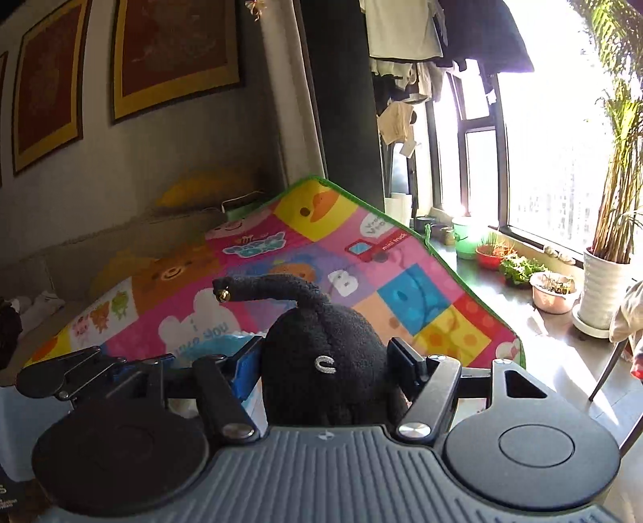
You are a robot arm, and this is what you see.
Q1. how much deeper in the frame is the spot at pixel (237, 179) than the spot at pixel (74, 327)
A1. 546 millimetres.

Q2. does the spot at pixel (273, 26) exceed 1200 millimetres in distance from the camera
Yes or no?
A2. No.

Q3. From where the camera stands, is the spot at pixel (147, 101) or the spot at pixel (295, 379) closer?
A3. The spot at pixel (295, 379).

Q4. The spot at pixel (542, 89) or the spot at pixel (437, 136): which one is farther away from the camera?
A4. The spot at pixel (437, 136).

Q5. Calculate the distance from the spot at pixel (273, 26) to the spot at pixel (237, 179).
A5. 560 millimetres.

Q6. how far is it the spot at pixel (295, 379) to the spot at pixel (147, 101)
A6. 1465 millimetres.

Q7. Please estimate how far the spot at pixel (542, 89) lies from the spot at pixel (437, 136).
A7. 1613 millimetres.

